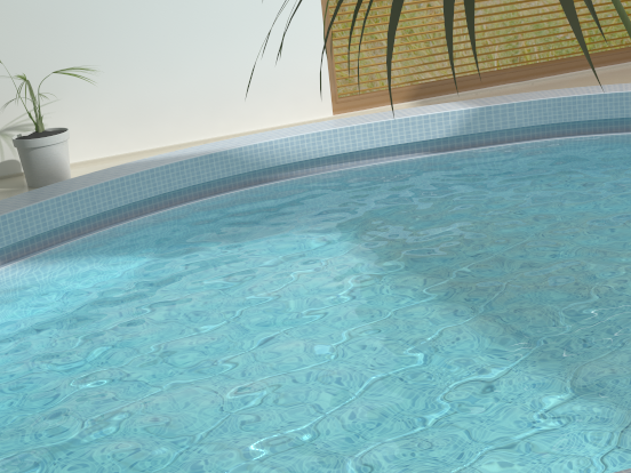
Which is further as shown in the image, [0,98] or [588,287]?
[0,98]

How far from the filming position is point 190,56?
26.3 feet

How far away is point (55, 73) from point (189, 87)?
3.47ft

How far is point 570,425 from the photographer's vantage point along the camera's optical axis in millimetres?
3686

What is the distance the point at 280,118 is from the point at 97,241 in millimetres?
2313

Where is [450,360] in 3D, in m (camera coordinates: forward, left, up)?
(4.32, -0.57, -0.52)

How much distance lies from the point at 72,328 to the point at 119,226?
1.90m

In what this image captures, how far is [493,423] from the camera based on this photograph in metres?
3.76

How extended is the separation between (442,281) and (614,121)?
11.3ft

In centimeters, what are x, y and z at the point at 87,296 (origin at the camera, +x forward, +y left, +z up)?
(563, 128, -34)

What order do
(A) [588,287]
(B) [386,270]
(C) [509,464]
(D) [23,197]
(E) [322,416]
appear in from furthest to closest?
(D) [23,197]
(B) [386,270]
(A) [588,287]
(E) [322,416]
(C) [509,464]

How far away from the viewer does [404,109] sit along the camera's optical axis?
819 cm

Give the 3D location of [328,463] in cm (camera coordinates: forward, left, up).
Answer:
(360, -5, -80)

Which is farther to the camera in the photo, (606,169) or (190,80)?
(190,80)

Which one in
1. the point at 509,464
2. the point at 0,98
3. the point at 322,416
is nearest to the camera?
the point at 509,464

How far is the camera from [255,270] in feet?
18.9

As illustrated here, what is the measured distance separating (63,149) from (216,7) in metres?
1.74

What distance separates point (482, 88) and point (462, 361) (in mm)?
5302

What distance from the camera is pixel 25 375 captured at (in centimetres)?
464

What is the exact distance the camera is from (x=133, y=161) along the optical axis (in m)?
7.40

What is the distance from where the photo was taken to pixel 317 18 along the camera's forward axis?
8318mm

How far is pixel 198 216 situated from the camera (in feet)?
23.0

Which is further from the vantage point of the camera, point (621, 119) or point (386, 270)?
point (621, 119)
